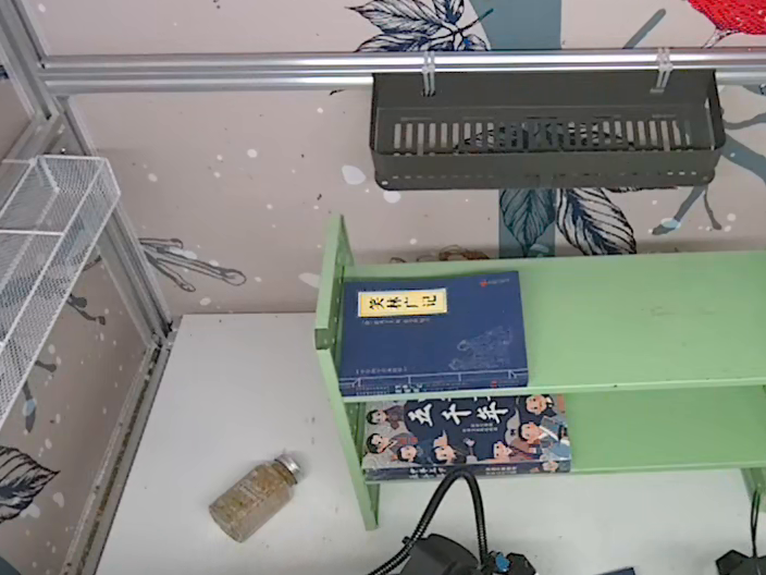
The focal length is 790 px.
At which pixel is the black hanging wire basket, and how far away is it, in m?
(433, 130), 0.953 m
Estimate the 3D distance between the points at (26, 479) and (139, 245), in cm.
38.5
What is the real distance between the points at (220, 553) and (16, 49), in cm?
63.0
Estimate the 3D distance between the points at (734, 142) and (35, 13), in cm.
86.3
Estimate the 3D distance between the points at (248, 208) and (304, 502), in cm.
42.1
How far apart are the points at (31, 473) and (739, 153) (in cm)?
98.8
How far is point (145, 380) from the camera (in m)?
1.223
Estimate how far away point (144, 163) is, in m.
1.062
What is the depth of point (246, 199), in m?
1.098
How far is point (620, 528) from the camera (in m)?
0.991
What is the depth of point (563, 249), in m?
1.194
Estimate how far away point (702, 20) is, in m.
0.933
